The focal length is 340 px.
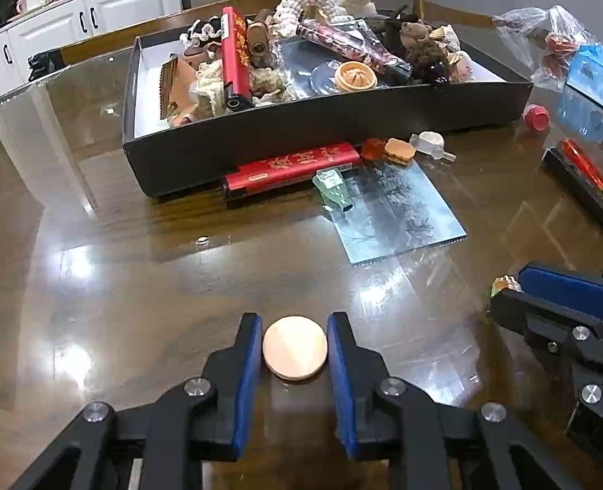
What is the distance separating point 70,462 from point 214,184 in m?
0.163

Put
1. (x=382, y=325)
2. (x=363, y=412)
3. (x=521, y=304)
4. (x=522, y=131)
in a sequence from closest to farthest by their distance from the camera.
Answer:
(x=363, y=412), (x=521, y=304), (x=382, y=325), (x=522, y=131)

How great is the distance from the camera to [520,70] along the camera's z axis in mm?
359

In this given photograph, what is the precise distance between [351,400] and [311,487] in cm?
5.3

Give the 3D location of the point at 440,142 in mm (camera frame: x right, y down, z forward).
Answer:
(94, -68, 206)

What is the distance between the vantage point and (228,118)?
155 millimetres

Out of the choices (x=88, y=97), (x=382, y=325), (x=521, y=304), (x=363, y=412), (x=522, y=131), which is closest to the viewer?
(x=363, y=412)

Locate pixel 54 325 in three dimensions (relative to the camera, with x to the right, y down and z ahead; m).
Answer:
(-0.122, 0.041, 0.131)

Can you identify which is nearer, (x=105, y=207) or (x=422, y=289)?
(x=422, y=289)

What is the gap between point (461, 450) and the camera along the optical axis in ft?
0.215

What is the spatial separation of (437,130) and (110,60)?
15.74 inches

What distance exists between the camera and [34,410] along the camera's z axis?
0.341ft

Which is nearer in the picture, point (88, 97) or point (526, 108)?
point (526, 108)

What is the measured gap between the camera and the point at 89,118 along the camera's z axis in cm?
24.6

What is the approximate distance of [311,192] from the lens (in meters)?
0.187

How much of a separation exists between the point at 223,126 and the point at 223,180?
29mm

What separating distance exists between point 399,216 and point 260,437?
0.129m

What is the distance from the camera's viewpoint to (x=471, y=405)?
11.6 centimetres

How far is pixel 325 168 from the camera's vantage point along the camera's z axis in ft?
0.596

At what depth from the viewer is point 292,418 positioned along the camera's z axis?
11.6 centimetres

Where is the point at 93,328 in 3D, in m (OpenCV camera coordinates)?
(-0.096, 0.040, 0.132)

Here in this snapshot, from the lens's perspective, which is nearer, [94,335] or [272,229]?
[94,335]

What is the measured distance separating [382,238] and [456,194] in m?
0.065
